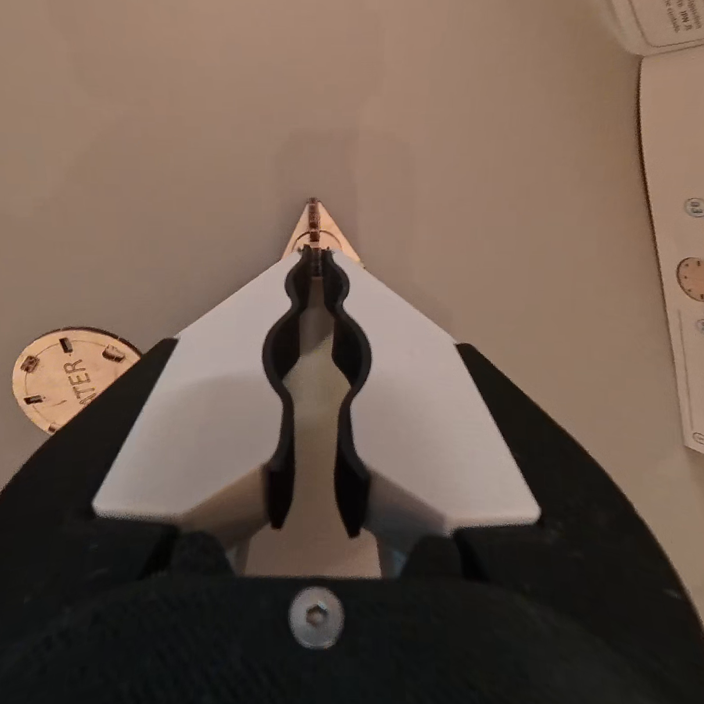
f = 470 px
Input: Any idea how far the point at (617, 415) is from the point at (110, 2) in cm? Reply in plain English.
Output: The actual distance between the point at (617, 415) and the point at (110, 2) is close to 25.6 cm.
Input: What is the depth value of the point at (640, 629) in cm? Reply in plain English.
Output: The distance from the camera to the point at (640, 629) comes out to 6.0 cm.
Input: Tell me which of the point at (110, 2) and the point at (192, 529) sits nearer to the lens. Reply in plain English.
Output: Of the point at (110, 2) and the point at (192, 529), the lower depth value goes to the point at (192, 529).
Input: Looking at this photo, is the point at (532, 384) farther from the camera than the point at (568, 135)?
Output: Yes.
